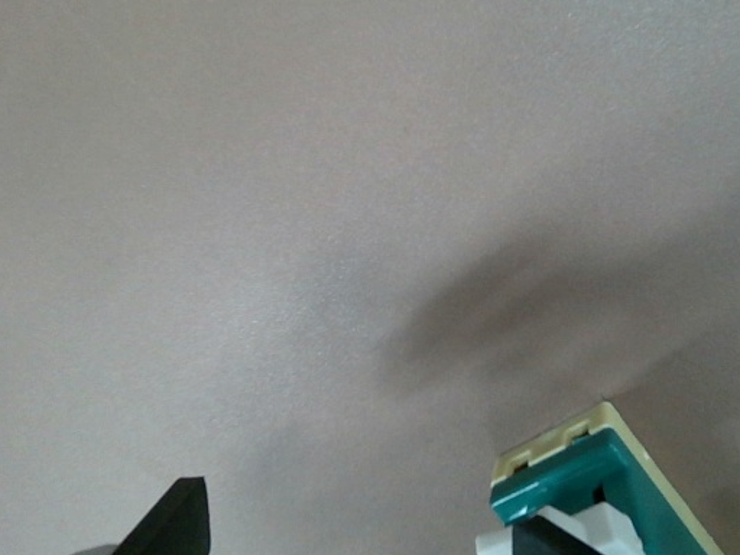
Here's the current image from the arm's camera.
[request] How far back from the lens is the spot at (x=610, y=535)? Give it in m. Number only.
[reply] 0.130
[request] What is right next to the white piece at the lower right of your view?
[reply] A green and cream object is right next to the white piece.
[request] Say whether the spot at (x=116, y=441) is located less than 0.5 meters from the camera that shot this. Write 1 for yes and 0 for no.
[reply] 1
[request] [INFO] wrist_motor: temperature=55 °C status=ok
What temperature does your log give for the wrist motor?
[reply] 55 °C
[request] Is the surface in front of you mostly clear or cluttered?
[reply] The surface is mostly clear.
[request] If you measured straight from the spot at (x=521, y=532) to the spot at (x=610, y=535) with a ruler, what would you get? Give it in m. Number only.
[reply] 0.022
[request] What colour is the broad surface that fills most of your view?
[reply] The surface is grey.
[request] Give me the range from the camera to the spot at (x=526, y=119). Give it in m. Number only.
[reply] 0.159
